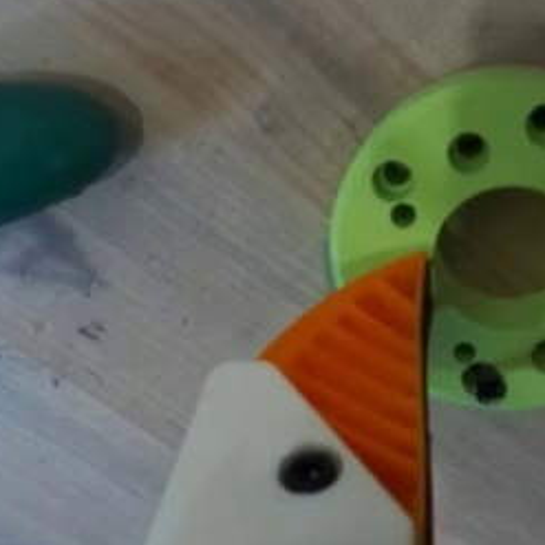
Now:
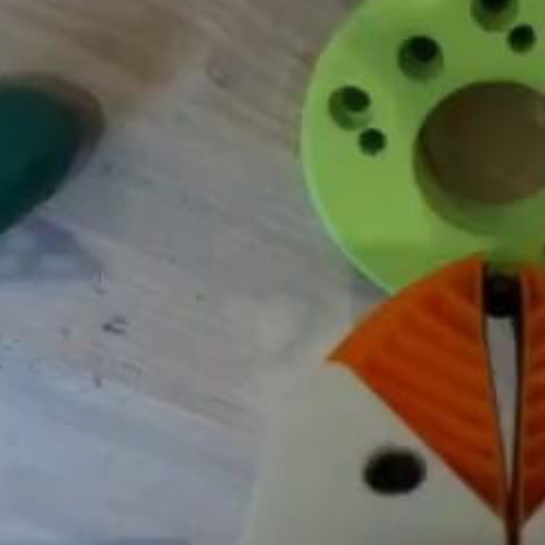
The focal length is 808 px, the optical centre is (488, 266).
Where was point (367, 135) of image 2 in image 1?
[400, 209]
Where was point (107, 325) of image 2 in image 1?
[83, 328]
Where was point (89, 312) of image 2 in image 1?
[69, 312]
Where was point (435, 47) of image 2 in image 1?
[483, 146]
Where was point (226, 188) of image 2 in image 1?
[242, 225]
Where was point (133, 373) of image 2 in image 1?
[95, 381]
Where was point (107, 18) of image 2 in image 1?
[175, 46]
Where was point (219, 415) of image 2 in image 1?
[169, 440]
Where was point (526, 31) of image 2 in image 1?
out of view
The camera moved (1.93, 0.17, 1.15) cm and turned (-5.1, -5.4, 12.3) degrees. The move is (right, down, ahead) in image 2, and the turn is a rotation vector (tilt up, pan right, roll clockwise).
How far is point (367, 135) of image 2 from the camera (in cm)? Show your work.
In image 1: (400, 209)
Lens distortion: small
Without the rotation = (400, 209) rotated by (5.1, 5.4, -12.3) degrees = (458, 149)
Parallax in x = 458 - 367 = 91 px
Pixels from centre = 458 - 488 = -30 px
Depth = (focal length * move right - pixels from centre * move ahead) / parallax = (808 * 1.93 - (-30) * 1.15) / 91 = (1559.44 - (-34.5)) / 91 = 1593.94 / 91 = 17.5 cm
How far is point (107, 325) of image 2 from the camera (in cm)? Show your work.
In image 1: (83, 328)
Lens distortion: small
Without the rotation = (83, 328) rotated by (5.1, 5.4, -12.3) degrees = (190, 328)
Parallax in x = 190 - 107 = 83 px
Pixels from centre = 190 - 488 = -298 px
Depth = (focal length * move right - pixels from centre * move ahead) / parallax = (808 * 1.93 - (-298) * 1.15) / 83 = (1559.44 - (-342.7)) / 83 = 1902.14 / 83 = 22.9 cm
